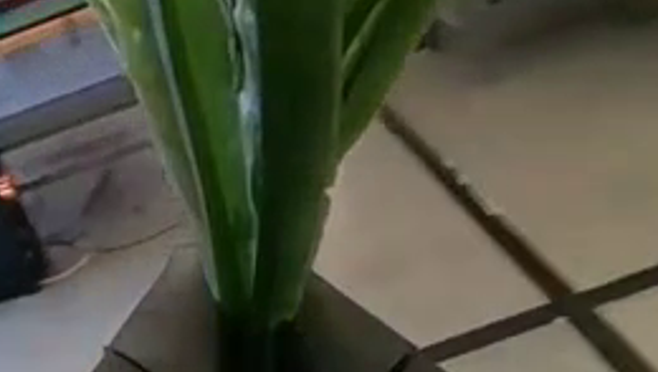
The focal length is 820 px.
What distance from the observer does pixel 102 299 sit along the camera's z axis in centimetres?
265.3

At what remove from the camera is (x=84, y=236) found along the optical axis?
10.089 ft

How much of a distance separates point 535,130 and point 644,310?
3.361ft

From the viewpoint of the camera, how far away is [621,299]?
202.9 cm

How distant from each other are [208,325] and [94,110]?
290.8cm

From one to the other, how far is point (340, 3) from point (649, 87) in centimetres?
307.7

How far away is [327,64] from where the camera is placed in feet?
0.253

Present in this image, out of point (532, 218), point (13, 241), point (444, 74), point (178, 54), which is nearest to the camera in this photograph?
point (178, 54)

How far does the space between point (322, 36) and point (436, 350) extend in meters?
2.014

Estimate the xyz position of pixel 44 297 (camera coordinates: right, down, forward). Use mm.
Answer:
(-988, 391, 2764)

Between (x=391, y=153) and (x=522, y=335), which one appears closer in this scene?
(x=522, y=335)

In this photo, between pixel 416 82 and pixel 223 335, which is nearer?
pixel 223 335

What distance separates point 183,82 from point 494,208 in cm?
251.2

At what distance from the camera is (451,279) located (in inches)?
89.25

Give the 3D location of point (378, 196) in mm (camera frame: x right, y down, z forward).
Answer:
(152, 30, 2794)

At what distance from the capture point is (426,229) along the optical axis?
253.8 centimetres

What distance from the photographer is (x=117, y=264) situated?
2841 mm

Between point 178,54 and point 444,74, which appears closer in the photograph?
point 178,54

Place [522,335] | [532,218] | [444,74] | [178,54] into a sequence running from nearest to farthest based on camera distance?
[178,54] → [522,335] → [532,218] → [444,74]

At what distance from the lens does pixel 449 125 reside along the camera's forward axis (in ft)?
10.255

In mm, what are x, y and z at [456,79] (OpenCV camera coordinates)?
(507, -439, 3489)

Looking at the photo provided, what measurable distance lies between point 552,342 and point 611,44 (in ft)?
5.786

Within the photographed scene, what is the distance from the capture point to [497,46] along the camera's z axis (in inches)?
144.60
